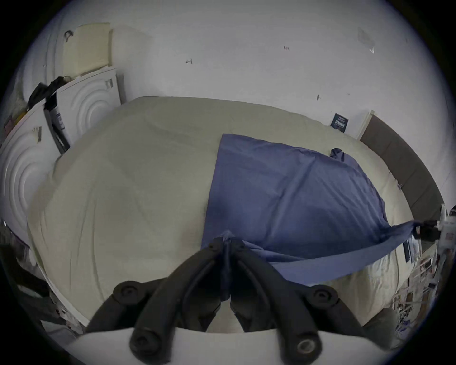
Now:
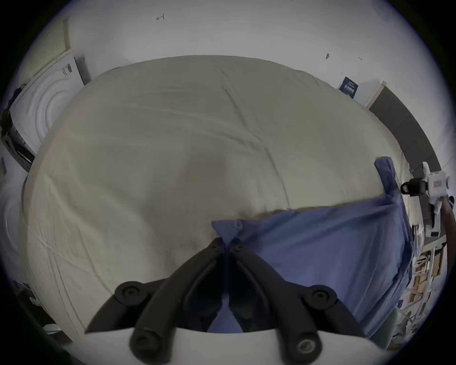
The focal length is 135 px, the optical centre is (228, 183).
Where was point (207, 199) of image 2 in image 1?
[215, 177]
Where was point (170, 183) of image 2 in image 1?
[198, 169]
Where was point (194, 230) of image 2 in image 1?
[207, 188]
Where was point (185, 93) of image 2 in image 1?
[207, 130]
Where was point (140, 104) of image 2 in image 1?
[179, 131]
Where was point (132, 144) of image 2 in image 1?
[177, 151]
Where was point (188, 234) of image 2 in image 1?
[204, 189]
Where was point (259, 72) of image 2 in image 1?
[258, 117]
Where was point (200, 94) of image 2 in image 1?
[216, 131]
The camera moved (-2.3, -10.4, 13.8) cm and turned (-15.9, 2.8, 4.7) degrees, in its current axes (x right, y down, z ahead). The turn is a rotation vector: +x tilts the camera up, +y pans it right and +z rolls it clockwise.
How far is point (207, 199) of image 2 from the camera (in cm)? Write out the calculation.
Match in image 1: (215, 177)
Lens distortion: small
Without the rotation = (215, 177) rotated by (15.9, -2.8, -4.7) degrees = (205, 139)
Parallax in y = 139 - 199 = -60 px
Pixels from centre = 139 - 183 = -44 px
Depth = (focal length · move down - pixels from centre · move ahead) / parallax = (135 · (-10.4) - (-44) · 13.8) / (-60) = (-1404 - (-607.2)) / (-60) = -796.8 / (-60) = 13.3 cm
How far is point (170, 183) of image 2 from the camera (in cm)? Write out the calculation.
Match in image 1: (198, 169)
Lens distortion: small
Without the rotation = (198, 169) rotated by (15.9, -2.8, -4.7) degrees = (186, 132)
Parallax in y = 132 - 183 = -51 px
Pixels from centre = 132 - 183 = -51 px
Depth = (focal length · move down - pixels from centre · move ahead) / parallax = (135 · (-10.4) - (-51) · 13.8) / (-51) = (-1404 - (-703.8)) / (-51) = -700.2 / (-51) = 13.7 cm
